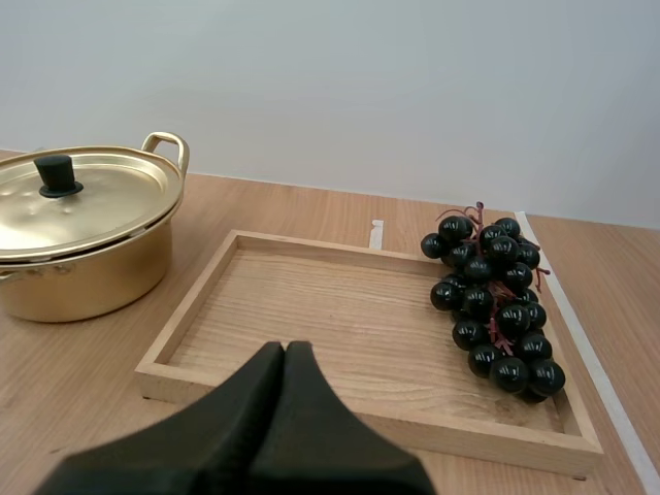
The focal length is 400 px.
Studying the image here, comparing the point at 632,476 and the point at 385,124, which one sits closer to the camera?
the point at 632,476

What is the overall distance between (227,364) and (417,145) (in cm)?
30.9

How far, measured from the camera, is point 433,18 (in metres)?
0.367

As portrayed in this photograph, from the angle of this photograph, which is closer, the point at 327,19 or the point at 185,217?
the point at 327,19

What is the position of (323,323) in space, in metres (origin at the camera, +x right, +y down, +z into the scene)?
(-0.007, 0.052, 0.292)

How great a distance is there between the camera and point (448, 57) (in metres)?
0.384

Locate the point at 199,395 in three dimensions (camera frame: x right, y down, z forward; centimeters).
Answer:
(-7.8, 8.4, 23.3)

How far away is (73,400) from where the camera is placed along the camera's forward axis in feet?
0.781

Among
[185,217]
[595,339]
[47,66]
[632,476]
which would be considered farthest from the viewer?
[47,66]

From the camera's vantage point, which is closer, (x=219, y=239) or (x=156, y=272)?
(x=156, y=272)

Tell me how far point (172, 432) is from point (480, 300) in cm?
24.3

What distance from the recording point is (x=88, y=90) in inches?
18.04

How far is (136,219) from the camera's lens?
10.88 inches

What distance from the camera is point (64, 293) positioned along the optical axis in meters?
0.264

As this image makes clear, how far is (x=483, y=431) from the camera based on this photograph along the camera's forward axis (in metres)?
0.212

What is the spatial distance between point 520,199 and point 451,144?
107 mm

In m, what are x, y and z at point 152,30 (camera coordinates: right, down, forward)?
(-0.186, -0.229, 0.409)

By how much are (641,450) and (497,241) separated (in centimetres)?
14.8

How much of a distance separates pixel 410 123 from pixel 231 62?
0.199 metres

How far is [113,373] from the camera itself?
10.03 inches

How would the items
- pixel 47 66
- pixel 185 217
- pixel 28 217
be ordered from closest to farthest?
pixel 28 217
pixel 185 217
pixel 47 66

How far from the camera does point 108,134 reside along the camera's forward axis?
0.488m

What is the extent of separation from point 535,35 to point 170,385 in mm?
416
